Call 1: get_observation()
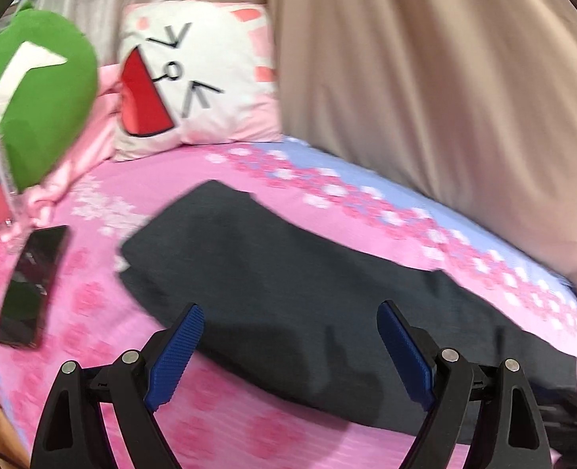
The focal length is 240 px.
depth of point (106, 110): 34.0 centimetres
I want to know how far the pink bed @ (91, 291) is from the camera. 17.4 centimetres
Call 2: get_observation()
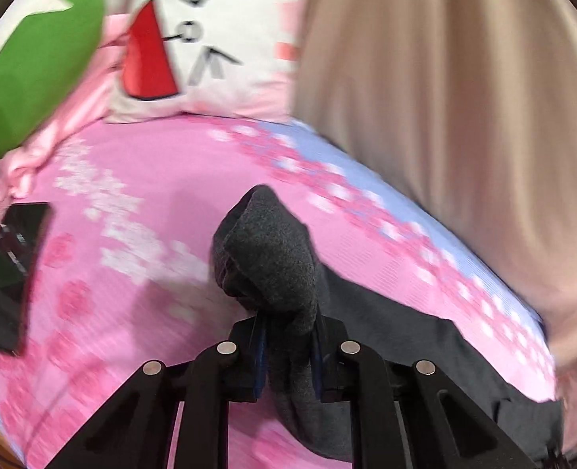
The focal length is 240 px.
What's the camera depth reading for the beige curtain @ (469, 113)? 28.5 centimetres
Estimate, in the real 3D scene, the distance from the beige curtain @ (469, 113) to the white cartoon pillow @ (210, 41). 42.5 centimetres
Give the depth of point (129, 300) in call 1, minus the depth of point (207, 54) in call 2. -10.5 centimetres
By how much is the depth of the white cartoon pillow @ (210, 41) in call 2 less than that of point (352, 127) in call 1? 19.3 centimetres
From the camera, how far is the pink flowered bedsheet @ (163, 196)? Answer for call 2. 24.7 centimetres
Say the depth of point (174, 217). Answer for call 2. 23.7 centimetres
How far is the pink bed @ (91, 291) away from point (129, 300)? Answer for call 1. 4.6 centimetres
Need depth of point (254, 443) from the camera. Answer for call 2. 13.2 centimetres
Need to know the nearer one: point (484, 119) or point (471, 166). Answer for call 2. Point (484, 119)
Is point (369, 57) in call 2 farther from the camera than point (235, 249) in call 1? Yes
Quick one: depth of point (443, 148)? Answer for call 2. 36.4 centimetres
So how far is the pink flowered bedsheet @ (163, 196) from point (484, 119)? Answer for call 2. 47.9 centimetres
